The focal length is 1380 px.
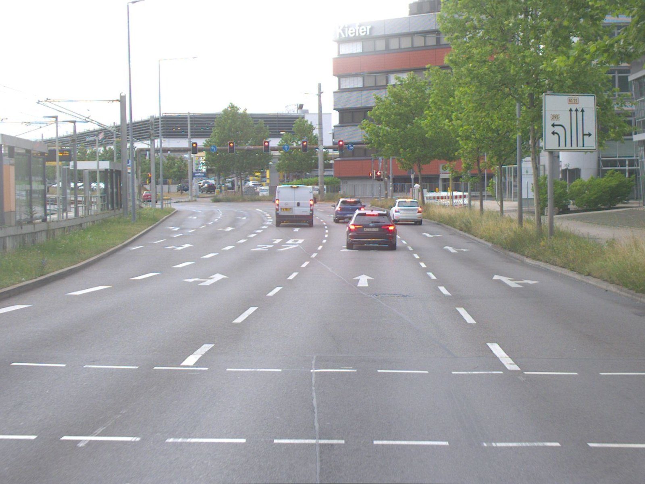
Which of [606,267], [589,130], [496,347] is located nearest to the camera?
[496,347]

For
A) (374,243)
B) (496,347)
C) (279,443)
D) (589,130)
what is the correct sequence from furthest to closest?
(374,243)
(589,130)
(496,347)
(279,443)

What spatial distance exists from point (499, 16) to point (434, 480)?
40.1 meters

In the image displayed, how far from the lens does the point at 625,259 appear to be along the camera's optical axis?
30474mm

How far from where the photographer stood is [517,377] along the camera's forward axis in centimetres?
1323

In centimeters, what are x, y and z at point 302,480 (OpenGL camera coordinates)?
(-11, -138, -804)

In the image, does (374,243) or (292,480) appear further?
(374,243)

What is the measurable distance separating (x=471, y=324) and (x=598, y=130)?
81.6 feet

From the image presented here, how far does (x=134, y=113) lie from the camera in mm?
77874

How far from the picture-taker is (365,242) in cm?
4834

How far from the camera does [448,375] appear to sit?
1322 cm

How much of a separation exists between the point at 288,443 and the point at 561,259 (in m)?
27.5

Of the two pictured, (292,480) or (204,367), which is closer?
(292,480)

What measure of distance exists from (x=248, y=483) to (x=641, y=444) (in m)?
3.02

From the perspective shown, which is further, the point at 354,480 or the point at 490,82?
the point at 490,82

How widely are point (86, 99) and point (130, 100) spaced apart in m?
2.61

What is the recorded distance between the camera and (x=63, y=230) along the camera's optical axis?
48.8 metres

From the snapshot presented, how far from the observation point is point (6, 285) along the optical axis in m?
24.1

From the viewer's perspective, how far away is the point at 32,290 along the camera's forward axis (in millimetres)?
24374

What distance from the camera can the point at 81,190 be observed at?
186ft

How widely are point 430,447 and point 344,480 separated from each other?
1346 millimetres

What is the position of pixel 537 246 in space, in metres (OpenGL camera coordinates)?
(6.93, -0.15, -44.44)

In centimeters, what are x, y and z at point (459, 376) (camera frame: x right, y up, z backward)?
(134, -130, -1353)
